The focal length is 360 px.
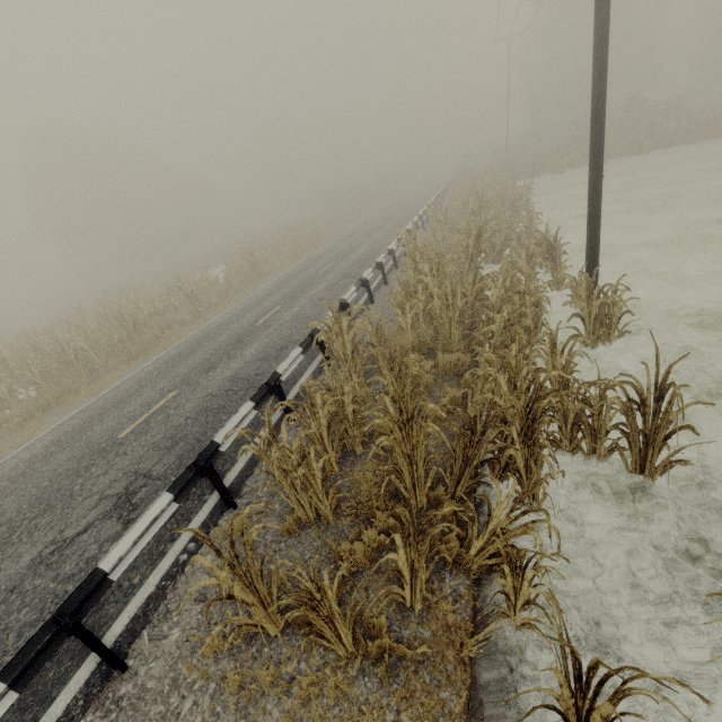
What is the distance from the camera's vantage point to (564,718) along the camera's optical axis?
2.41 m

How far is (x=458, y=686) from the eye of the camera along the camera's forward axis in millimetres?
3043

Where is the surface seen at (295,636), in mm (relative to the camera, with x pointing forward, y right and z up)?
(3586, -656, -2740)

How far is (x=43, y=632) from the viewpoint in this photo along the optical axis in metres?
3.36

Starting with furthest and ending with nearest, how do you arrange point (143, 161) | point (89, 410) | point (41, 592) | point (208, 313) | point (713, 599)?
1. point (143, 161)
2. point (208, 313)
3. point (89, 410)
4. point (41, 592)
5. point (713, 599)

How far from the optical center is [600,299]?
20.8ft

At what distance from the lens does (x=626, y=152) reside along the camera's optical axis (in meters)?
27.7

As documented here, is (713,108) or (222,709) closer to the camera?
(222,709)

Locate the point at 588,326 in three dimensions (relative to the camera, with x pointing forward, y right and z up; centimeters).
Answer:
(691, 435, 66)

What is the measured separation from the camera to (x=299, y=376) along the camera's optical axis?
8359mm

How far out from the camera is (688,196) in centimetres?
1571

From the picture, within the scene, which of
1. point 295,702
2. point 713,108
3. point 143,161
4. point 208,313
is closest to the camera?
point 295,702

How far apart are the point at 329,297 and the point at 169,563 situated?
33.2 feet

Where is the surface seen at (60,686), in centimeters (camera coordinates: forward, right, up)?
(362, -301, -326)

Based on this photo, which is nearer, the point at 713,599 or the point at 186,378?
the point at 713,599

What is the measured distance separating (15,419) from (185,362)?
5.30 metres

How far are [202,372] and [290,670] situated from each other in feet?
26.3

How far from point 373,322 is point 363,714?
28.4 feet

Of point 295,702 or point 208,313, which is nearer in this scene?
point 295,702

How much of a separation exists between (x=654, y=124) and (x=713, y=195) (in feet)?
51.7
